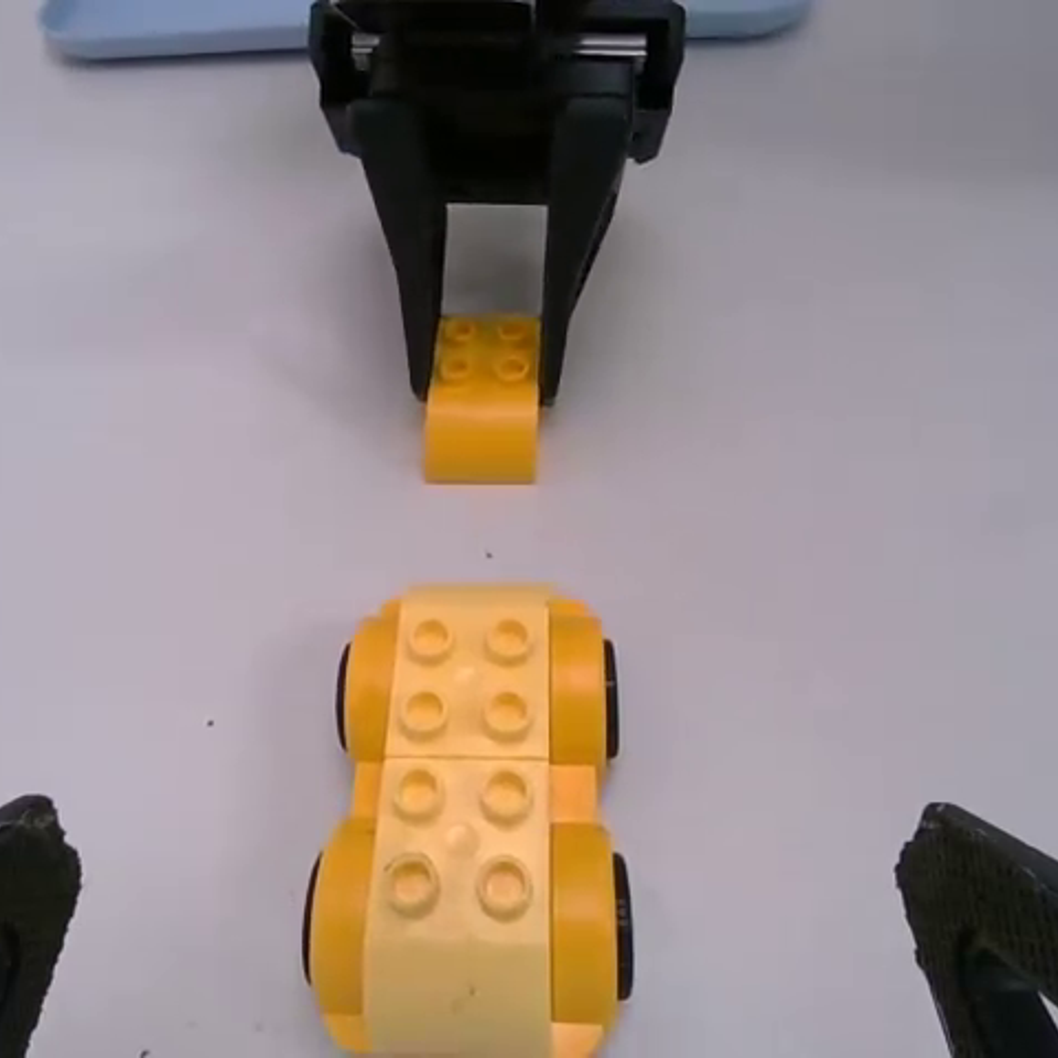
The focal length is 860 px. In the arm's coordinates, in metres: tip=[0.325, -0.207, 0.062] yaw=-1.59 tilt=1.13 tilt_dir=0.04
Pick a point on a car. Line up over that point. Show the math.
Car: pixel (466, 818)
Going straight down, the gripper lands at: (533, 968)
Offset right in the image ≈ -0.010 m
Offset up in the image ≈ 0.025 m
Image right, in the arm's axes = (cos(yaw), sin(yaw)) = (cos(-1.59), sin(-1.59)) = (-0.019, -1.000)
Image up, in the arm's axes = (-sin(yaw), cos(yaw)) = (1.000, -0.019)
Move = offset right × image right + offset up × image up = -0.010 × (-0.019, -1.000) + 0.025 × (1.000, -0.019) = (0.025, 0.010) m
Target = tip + move = (0.325, -0.207) + (0.025, 0.010) = (0.350, -0.197) m
Length of the move = √(0.025² + 0.010²) = 0.027 m
Lined up to begin with (within 0.02 m)? 0.027 ≥ 0.02, so no
